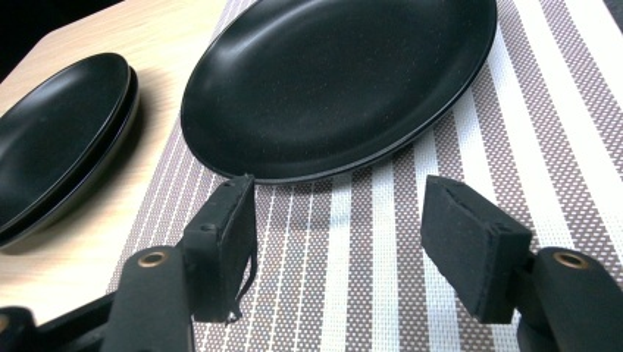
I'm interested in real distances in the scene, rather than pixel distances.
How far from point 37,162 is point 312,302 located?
0.311 metres

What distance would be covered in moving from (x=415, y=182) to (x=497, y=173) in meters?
0.037

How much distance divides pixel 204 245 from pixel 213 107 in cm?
18.5

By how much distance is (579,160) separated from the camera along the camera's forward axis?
13.9 centimetres

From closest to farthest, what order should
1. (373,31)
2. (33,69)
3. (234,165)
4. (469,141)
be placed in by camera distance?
(469,141) → (234,165) → (373,31) → (33,69)

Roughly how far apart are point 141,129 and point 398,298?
0.878ft

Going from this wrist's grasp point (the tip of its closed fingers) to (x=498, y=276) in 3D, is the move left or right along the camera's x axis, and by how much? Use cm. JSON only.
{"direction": "right", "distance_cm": 3.2}

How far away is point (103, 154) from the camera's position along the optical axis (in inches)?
9.69

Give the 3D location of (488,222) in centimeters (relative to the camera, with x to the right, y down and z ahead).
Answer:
(3.9, 1.0, 7.0)

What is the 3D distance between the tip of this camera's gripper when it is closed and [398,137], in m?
0.055

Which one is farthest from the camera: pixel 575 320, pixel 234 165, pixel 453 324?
pixel 234 165

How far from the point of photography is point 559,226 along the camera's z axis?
0.423 ft

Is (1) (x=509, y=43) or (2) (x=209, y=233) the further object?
(1) (x=509, y=43)

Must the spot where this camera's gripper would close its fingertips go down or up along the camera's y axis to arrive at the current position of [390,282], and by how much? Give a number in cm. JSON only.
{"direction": "down", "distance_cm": 4.1}

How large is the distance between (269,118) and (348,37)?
0.084 meters

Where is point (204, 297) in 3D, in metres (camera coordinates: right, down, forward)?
(-0.024, 0.028, 0.072)

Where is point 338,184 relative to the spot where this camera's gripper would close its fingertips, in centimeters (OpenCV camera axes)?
(0.7, -0.2, 6.8)

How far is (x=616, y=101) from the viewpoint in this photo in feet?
0.480

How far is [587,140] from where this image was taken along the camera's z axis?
143 mm

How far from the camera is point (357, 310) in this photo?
0.463ft

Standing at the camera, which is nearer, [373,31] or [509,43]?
[509,43]

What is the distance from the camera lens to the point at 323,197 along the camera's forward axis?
0.179 metres

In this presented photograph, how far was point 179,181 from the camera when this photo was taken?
0.235m

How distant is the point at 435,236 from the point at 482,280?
0.021 m

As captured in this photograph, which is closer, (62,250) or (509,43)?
(509,43)

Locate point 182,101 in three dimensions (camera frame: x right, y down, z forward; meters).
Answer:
(-0.094, -0.054, 0.234)

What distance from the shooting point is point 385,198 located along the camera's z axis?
165 millimetres
